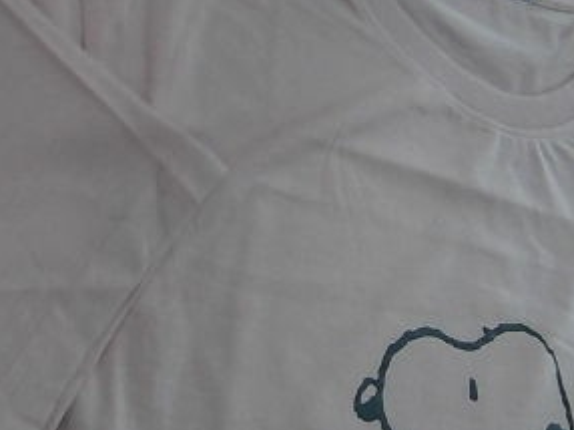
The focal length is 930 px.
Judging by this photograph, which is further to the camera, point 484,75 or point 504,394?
point 484,75

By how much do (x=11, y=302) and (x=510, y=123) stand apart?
24.8 centimetres

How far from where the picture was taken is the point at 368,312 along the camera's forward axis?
36.7 centimetres

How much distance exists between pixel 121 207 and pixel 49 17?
0.069 meters

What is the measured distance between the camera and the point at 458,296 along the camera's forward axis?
1.300ft

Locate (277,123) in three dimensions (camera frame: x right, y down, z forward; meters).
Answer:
(-0.004, -0.035, 0.357)

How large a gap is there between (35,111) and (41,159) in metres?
0.016

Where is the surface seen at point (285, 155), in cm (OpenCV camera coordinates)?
(-0.1, -2.3, 35.6)

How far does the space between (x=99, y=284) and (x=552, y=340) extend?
0.217 meters

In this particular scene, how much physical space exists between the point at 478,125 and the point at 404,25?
0.185 feet

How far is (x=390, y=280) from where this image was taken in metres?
0.377

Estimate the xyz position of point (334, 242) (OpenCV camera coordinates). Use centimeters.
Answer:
(1.8, 1.0, 36.3)

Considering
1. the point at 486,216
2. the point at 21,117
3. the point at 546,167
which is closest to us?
the point at 21,117

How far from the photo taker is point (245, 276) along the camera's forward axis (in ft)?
1.106

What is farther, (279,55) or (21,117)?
(279,55)

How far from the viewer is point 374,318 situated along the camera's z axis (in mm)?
369

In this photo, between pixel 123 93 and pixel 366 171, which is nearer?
pixel 123 93

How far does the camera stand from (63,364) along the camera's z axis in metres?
0.291

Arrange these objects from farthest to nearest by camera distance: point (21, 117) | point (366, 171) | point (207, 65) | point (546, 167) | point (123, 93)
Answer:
point (546, 167)
point (366, 171)
point (207, 65)
point (123, 93)
point (21, 117)

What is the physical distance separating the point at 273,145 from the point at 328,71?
0.145 ft

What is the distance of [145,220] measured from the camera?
0.317 m

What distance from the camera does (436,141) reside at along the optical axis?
40.5cm

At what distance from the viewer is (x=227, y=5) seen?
35.3cm
